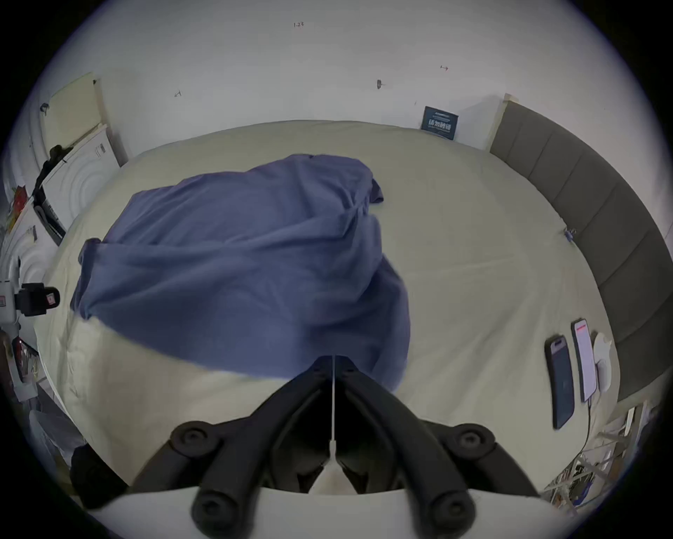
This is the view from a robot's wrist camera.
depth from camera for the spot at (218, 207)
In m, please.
approx. 0.286 m

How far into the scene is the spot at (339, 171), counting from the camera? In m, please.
approx. 0.298 m

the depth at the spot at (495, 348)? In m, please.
approx. 0.179 m

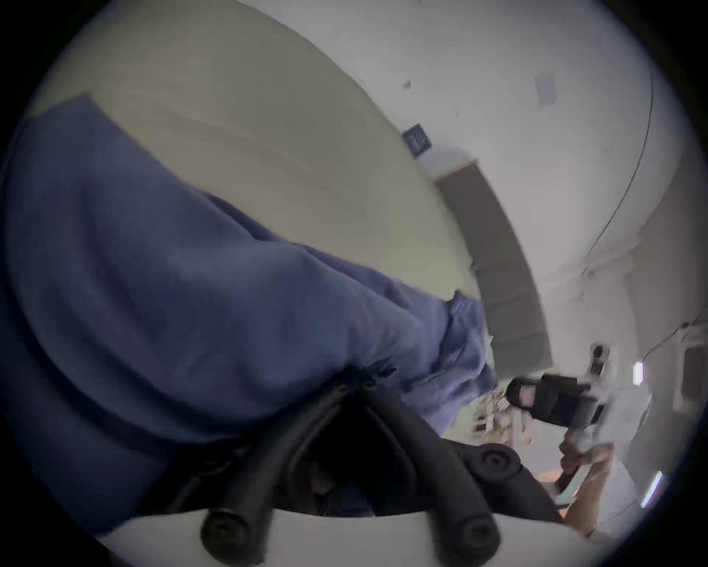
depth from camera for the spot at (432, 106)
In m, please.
approx. 0.734 m

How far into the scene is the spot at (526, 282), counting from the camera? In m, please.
approx. 0.702 m

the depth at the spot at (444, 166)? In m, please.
approx. 1.101 m

